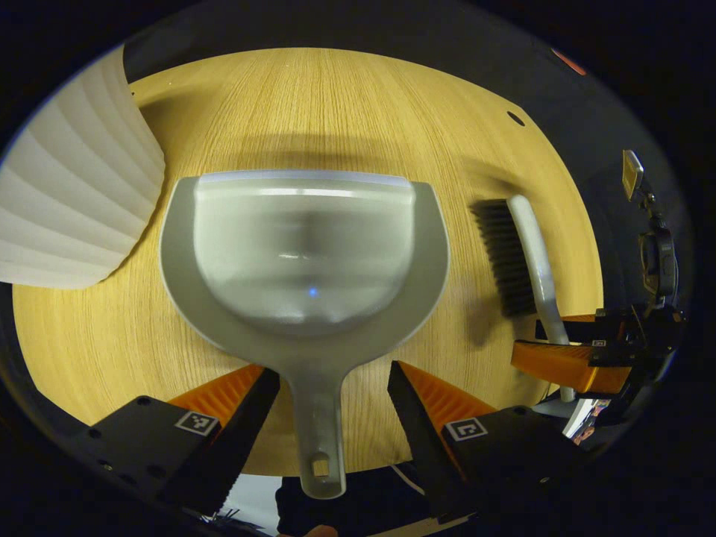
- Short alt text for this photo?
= Gripper above a tabletop with cleaning tools
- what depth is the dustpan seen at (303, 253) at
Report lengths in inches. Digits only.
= 6.2
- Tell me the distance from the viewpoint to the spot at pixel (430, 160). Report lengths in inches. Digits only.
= 9.2
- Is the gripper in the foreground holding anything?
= No, its jaws look open and empty
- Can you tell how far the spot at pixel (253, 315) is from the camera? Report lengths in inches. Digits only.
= 5.6
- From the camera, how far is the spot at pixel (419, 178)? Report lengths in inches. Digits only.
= 8.8
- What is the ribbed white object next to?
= The ribbed white object is next to the dustpan, on its left.
